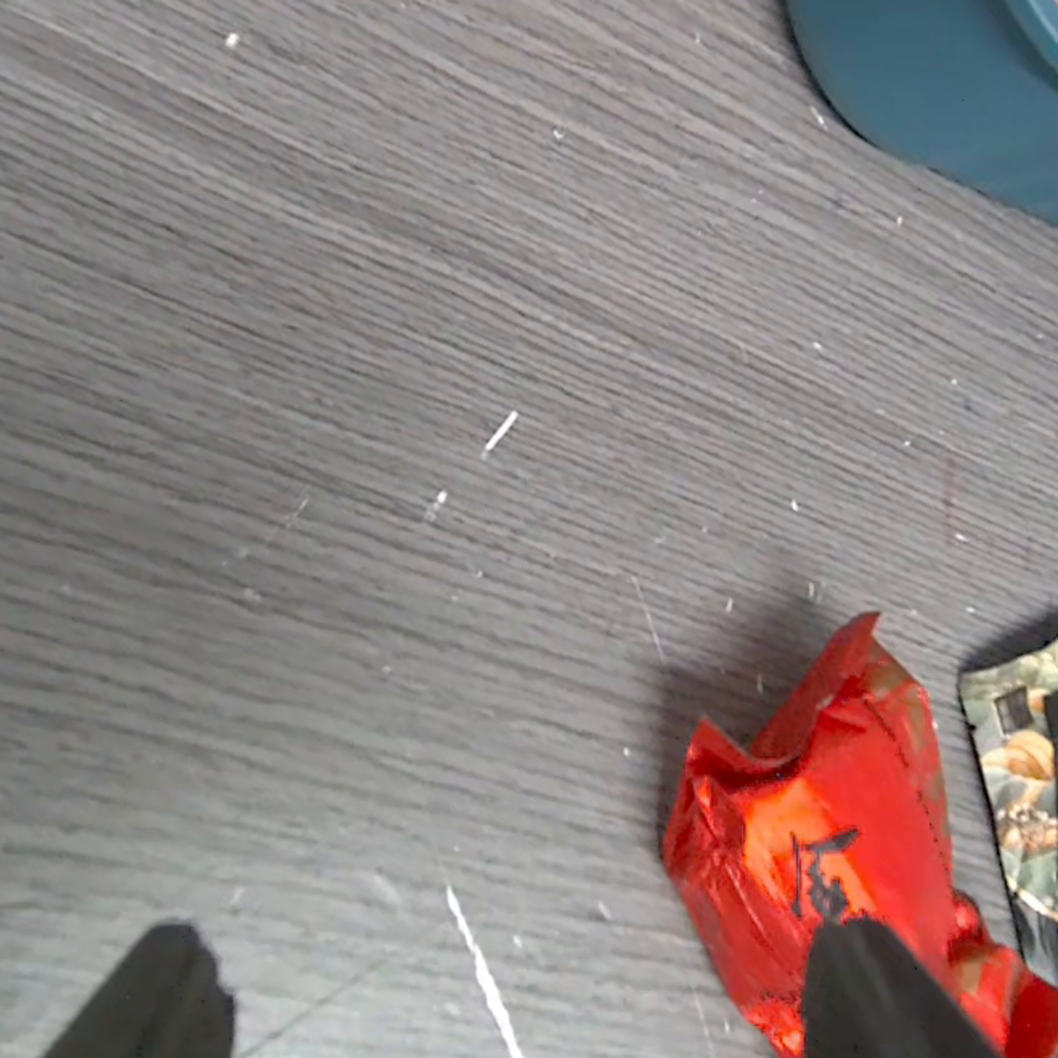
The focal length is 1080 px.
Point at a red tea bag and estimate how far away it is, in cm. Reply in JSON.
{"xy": [805, 838], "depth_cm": 18.6}
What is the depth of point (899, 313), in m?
0.249
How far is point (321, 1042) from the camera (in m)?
0.173
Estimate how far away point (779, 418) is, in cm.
22.9
